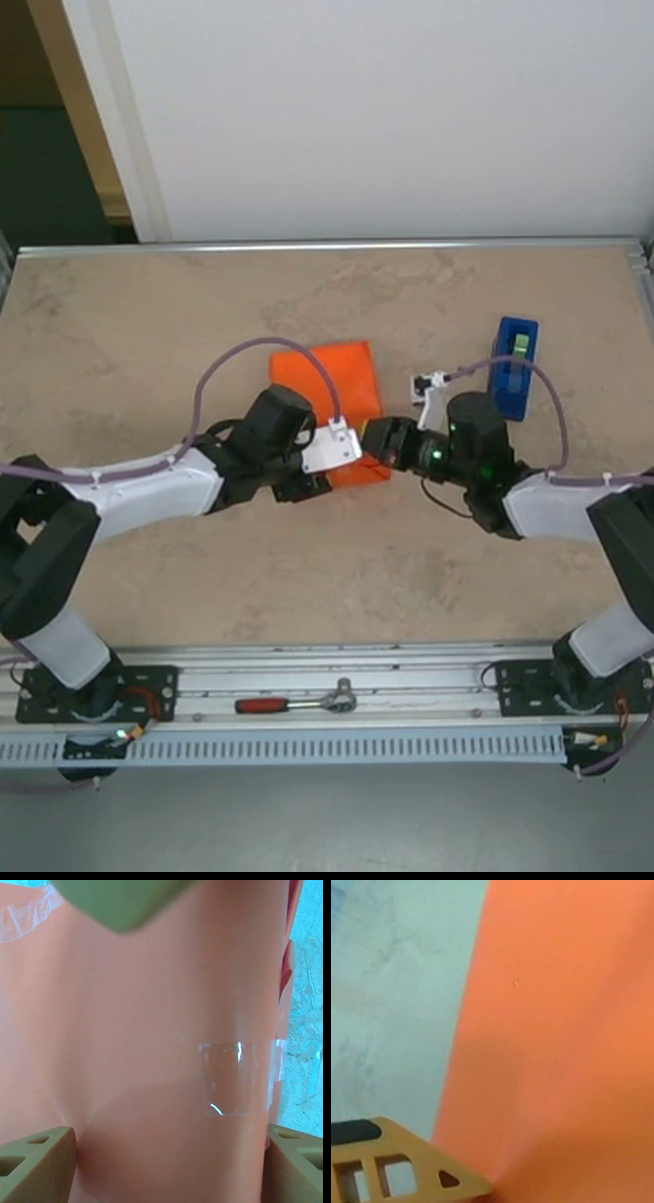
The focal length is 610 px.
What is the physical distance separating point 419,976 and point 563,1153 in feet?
1.031

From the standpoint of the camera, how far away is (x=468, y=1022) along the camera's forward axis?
0.214m

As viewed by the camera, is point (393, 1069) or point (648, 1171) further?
point (393, 1069)

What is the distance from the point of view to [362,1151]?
0.490ft

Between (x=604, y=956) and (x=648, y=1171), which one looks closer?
(x=648, y=1171)

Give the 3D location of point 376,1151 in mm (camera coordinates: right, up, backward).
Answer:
(-30, -28, -151)

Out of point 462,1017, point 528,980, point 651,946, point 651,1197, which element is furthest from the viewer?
point 462,1017

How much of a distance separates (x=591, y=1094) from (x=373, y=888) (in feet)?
1.721

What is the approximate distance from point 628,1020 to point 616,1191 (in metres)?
0.042

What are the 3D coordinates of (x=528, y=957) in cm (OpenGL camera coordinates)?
(1.1, 2.6, -19.9)

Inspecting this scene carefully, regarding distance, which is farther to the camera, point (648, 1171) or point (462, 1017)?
point (462, 1017)

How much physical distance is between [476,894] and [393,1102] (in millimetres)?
149

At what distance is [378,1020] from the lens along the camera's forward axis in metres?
0.485

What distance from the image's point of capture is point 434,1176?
15.8cm

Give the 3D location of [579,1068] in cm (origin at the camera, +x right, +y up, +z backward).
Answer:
(2.2, -0.7, -15.9)

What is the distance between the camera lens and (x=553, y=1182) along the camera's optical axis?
0.497 feet

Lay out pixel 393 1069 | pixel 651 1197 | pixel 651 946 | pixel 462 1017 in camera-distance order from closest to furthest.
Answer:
1. pixel 651 1197
2. pixel 651 946
3. pixel 462 1017
4. pixel 393 1069

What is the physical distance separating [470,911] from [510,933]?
0.689 feet

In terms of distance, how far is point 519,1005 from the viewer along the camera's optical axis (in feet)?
0.633

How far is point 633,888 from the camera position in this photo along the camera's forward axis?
6.66 inches

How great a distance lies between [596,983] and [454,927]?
0.274 m

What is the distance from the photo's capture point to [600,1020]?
0.159m

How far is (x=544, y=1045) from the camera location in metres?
0.175
